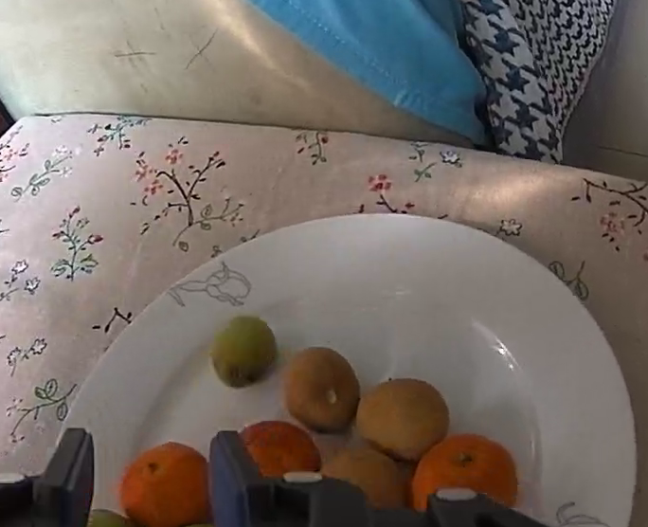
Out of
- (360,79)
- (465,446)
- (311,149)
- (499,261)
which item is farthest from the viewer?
(311,149)

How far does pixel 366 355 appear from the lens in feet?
0.855

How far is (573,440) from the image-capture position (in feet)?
0.690

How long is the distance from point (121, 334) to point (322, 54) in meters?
0.151

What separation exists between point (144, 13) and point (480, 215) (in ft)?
0.655

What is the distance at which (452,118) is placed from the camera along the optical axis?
0.340 m

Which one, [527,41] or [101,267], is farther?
[527,41]

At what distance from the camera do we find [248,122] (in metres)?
0.377

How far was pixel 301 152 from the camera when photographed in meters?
0.342

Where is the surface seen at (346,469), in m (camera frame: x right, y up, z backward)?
(0.008, -0.061, -0.207)

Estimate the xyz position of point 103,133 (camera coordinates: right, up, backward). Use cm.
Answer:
(-13.0, 7.9, -40.3)

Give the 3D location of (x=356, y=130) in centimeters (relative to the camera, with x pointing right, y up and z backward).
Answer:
(1.7, 6.5, -34.4)

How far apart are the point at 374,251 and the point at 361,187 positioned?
1.87 inches

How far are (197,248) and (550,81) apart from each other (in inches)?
10.34

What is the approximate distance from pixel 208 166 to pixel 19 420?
0.158 meters

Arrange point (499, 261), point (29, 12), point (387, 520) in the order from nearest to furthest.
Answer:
point (387, 520) → point (499, 261) → point (29, 12)

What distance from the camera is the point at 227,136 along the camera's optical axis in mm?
367

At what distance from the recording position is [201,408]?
0.261 metres

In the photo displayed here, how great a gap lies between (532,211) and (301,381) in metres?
0.123

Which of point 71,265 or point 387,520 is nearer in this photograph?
point 387,520

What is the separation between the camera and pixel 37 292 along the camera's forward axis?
0.340 metres

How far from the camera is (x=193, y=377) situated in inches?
10.64

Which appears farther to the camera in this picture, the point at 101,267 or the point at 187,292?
the point at 101,267
